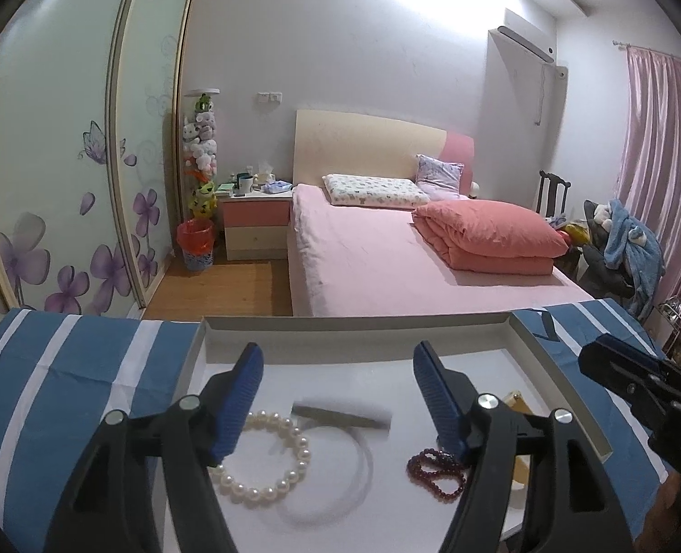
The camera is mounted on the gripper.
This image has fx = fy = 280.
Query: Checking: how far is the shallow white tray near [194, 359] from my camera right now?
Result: 19.3 cm
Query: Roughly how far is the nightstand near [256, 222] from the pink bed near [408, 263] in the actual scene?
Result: 107.1 cm
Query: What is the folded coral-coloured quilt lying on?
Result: The bed
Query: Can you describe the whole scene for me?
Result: A black two-jawed gripper hovers over a shallow white tray holding a pearl bracelet, a dark red beaded item and a few other things, all on a blue and white striped cloth. Behind it is a bedroom with a bed in pink bedding, a nightstand and a wardrobe decorated with purple flowers. A pink curtain hangs on the right, and an air conditioner is mounted high on the wall.
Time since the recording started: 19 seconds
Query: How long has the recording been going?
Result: 19 seconds
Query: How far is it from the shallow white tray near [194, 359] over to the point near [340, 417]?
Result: 12.2 cm
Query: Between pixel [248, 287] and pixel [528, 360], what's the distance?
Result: 155.0 cm
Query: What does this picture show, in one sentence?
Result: It shows a gripper above a white tray of beaded jewellery and other small items, with a pink-themed bedroom in the background.
